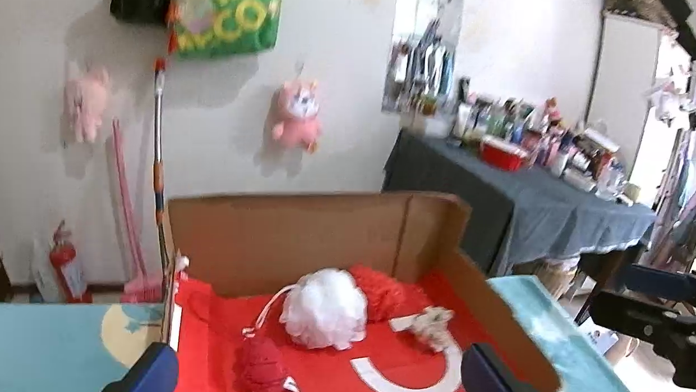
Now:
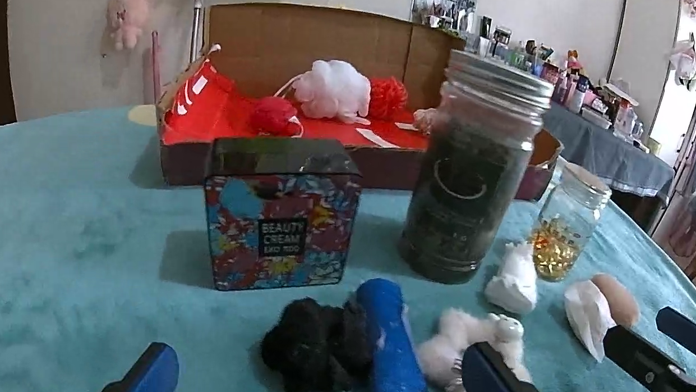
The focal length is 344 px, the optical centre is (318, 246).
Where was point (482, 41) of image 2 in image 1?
[461, 107]
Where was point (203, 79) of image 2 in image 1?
[178, 310]
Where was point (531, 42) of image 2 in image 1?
[511, 101]
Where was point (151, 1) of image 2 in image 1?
[109, 87]
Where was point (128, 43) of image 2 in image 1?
[88, 137]
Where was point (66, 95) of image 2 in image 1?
[31, 185]
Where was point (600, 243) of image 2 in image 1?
out of view
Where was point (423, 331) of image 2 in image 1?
out of view
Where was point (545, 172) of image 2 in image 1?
out of view
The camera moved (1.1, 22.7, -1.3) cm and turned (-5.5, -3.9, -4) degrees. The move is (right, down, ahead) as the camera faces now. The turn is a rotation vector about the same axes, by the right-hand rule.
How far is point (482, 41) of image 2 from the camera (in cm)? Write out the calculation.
Match in image 1: (461, 107)
Lens distortion: too large to triangulate
Depth ≈ 108.2 cm
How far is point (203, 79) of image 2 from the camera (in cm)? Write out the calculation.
Match in image 1: (178, 310)
Lens distortion: too large to triangulate
Depth ≈ 36.5 cm
